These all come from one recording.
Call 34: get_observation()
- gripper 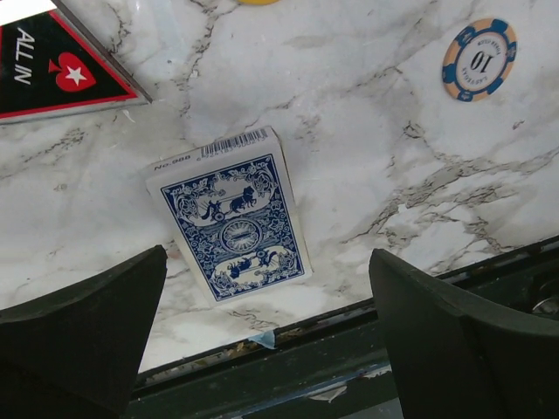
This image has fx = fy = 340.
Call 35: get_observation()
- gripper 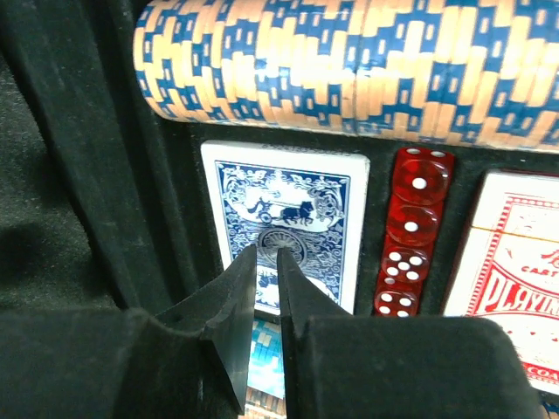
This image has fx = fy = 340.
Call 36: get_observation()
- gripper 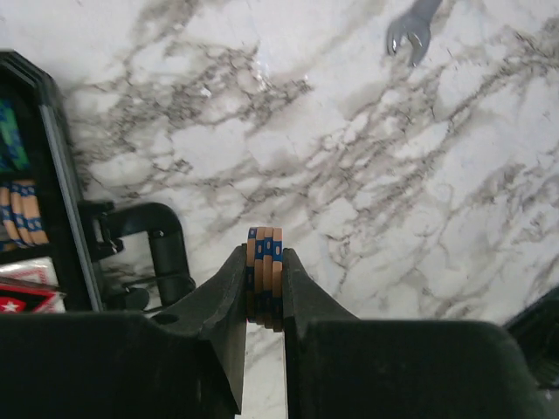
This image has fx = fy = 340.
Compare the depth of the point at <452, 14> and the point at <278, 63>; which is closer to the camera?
the point at <278, 63>
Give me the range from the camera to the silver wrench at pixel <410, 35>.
0.315 m
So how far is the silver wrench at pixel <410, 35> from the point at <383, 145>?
0.104 m
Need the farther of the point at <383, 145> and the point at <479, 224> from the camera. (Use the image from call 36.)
the point at <479, 224>
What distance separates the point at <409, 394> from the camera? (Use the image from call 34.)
0.106 m
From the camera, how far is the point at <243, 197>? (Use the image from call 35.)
0.142 m
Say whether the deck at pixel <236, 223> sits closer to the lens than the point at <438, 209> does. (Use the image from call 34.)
yes
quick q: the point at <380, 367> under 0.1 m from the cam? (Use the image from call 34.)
no
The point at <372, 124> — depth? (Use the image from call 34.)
0.184 m
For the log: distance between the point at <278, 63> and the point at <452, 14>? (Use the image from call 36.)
0.195 m
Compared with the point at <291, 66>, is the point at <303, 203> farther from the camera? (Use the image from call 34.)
yes
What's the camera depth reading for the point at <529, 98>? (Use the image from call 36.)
0.399 m
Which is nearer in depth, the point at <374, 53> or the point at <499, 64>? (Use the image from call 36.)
the point at <374, 53>
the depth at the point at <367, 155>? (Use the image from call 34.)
0.193 m
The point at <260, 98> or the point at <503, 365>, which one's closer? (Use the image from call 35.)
the point at <503, 365>
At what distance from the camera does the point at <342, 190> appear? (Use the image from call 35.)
0.124 m
